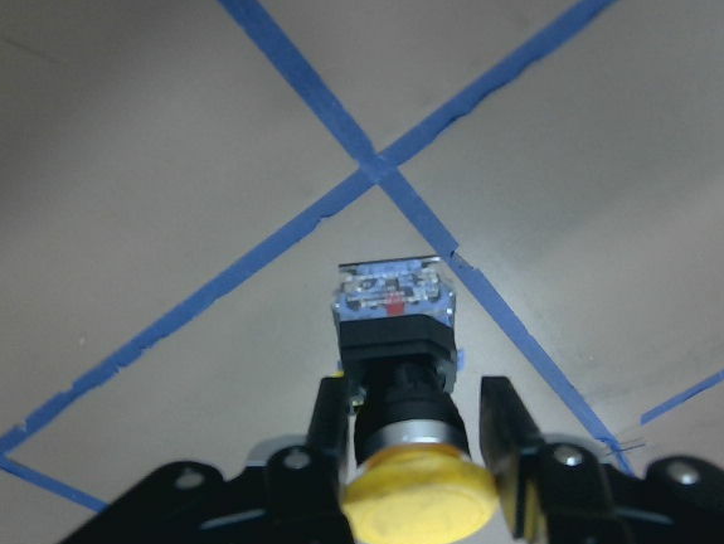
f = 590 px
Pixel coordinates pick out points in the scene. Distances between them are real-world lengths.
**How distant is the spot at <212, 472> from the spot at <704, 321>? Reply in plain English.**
Roughly 288 millimeters in a straight line.

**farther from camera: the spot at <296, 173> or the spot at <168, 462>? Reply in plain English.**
That would be the spot at <168, 462>.

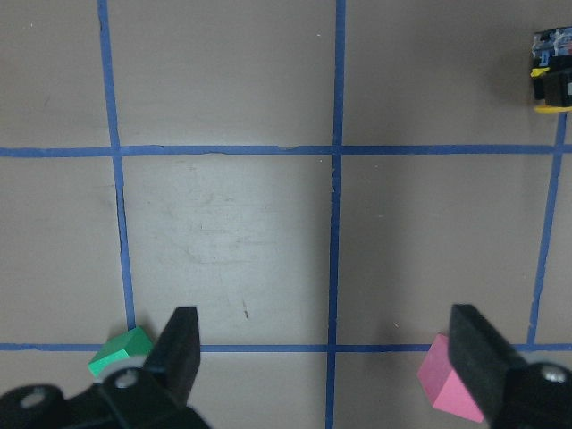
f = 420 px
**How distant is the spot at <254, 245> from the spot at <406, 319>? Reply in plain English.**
Roughly 200 millimeters in a straight line.

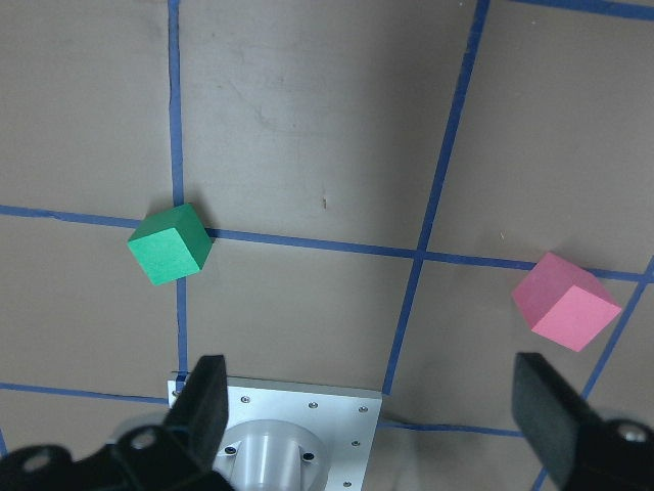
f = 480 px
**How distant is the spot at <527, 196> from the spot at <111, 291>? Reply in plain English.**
Roughly 428 millimeters in a straight line.

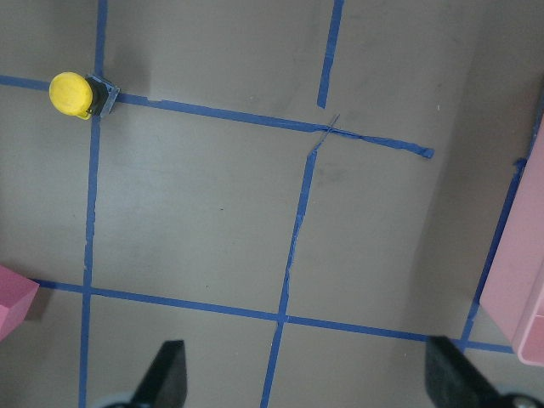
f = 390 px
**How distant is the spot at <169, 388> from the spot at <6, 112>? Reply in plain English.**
Roughly 434 millimeters in a straight line.

